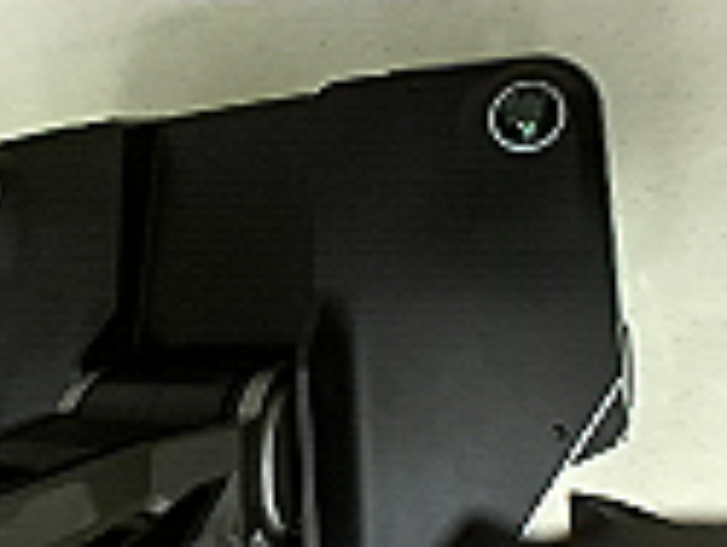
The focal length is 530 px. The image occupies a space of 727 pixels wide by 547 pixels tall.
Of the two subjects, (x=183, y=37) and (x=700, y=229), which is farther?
(x=183, y=37)

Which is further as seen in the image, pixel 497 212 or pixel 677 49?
pixel 677 49

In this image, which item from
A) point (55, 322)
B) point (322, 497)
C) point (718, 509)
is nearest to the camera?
point (322, 497)

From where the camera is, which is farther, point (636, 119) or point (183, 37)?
point (183, 37)

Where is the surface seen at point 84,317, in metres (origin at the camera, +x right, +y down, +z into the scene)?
(-0.261, 0.041, 0.476)

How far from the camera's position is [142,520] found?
0.27 m

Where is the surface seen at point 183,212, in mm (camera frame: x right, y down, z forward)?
(-178, -60, 508)

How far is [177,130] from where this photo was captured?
529mm

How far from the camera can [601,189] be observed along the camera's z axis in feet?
1.28

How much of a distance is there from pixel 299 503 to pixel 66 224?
347 millimetres

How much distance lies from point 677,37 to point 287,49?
486 millimetres

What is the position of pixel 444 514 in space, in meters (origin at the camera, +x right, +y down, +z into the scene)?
(0.059, 0.178, 0.390)

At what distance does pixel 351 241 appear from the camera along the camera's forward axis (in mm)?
419

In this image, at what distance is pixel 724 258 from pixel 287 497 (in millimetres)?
556

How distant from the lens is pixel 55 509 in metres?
0.20

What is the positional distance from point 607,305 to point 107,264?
42.4cm

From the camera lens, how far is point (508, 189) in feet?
1.32

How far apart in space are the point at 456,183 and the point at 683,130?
0.38 meters

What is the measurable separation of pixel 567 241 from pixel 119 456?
32.3 cm

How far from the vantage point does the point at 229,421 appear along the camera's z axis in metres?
0.34

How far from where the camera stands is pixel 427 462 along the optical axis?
395mm

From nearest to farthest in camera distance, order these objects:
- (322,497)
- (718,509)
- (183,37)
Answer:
(322,497) < (718,509) < (183,37)

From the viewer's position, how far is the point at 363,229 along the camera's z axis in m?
0.42
